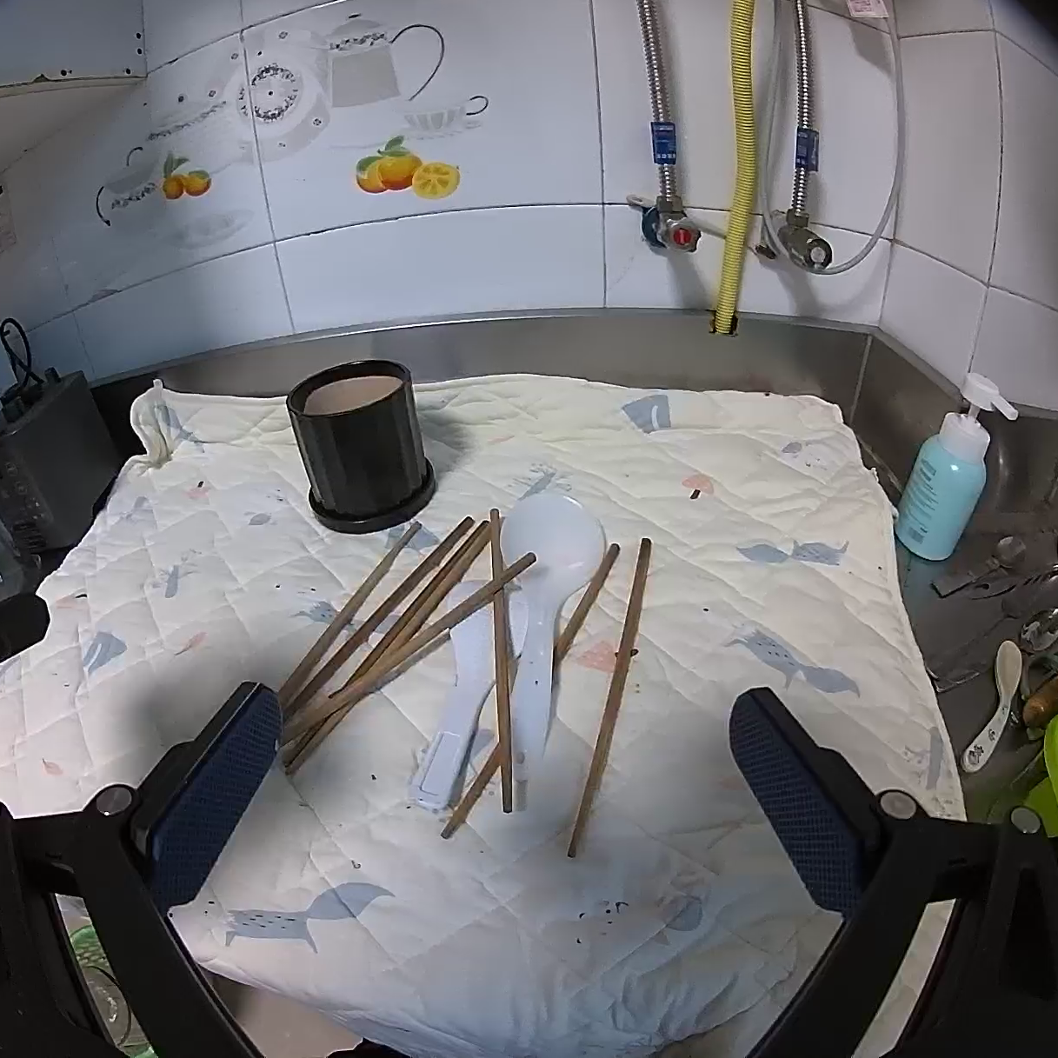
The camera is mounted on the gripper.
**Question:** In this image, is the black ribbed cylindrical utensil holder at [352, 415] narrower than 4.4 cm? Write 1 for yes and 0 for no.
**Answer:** 0

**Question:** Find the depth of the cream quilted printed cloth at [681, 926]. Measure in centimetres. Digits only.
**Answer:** 18.3

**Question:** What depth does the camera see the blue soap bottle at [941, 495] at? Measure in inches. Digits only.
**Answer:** 12.6

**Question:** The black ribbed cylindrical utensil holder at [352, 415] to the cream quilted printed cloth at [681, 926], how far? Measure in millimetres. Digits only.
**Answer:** 372

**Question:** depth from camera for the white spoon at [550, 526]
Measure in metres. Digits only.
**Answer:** 0.413

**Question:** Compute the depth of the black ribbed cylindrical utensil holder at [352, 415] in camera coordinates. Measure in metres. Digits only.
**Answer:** 0.367

